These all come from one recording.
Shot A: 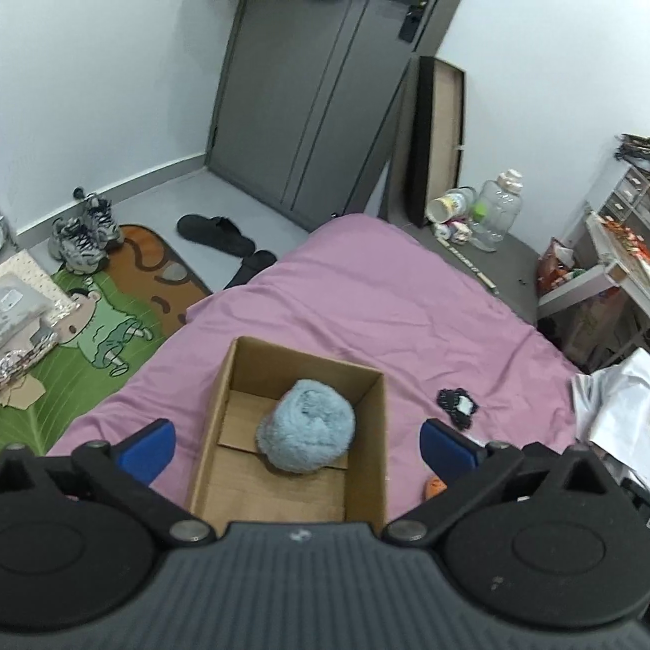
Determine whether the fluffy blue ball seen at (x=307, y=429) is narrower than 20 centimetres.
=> yes
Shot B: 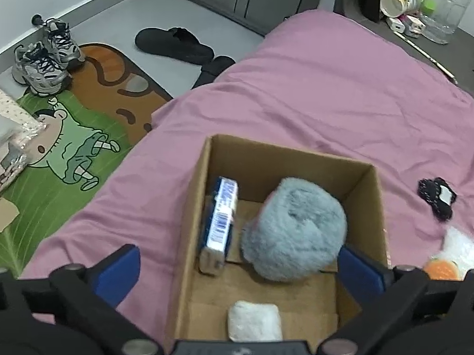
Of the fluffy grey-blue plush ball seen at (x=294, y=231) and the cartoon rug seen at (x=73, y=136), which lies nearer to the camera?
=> the fluffy grey-blue plush ball
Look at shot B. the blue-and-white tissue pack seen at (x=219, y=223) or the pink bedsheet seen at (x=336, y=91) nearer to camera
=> the blue-and-white tissue pack
